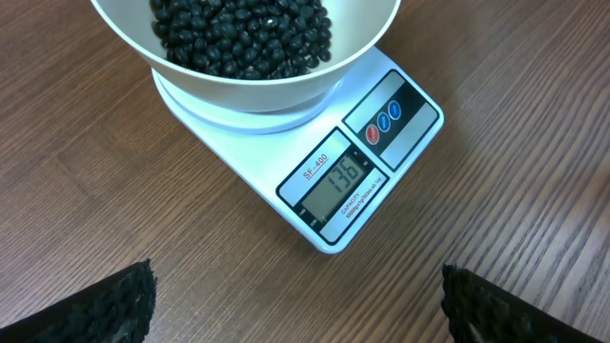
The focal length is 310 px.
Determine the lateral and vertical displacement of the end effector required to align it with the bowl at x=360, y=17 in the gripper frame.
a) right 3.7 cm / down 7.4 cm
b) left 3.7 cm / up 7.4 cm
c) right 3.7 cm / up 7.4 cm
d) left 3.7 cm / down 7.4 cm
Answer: c) right 3.7 cm / up 7.4 cm
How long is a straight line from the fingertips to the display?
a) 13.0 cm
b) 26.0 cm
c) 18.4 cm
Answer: a) 13.0 cm
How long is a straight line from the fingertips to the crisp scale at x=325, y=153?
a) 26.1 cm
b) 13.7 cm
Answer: b) 13.7 cm
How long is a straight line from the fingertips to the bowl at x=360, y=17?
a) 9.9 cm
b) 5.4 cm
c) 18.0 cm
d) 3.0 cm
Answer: c) 18.0 cm
